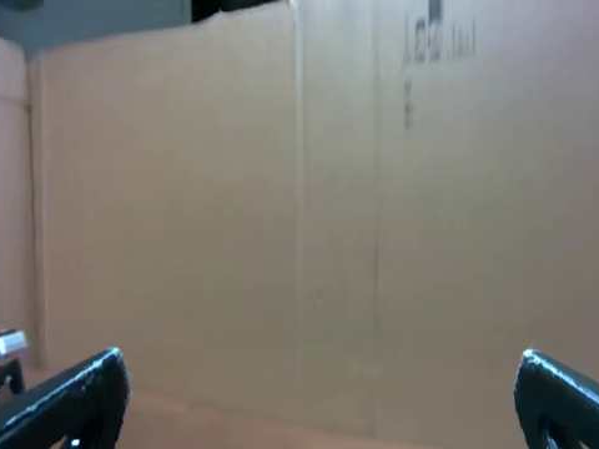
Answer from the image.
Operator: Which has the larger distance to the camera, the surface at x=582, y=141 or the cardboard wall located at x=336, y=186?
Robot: The cardboard wall located at x=336, y=186
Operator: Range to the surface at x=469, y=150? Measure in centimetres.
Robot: Approximately 60.1 centimetres
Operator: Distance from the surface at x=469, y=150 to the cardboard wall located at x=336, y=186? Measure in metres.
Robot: Approximately 0.219 metres
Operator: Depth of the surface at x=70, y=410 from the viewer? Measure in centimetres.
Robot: Approximately 7.7 centimetres
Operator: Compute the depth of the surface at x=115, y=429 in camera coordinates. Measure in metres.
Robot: Approximately 0.094 metres
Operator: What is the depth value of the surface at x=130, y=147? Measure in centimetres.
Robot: Approximately 85.9 centimetres
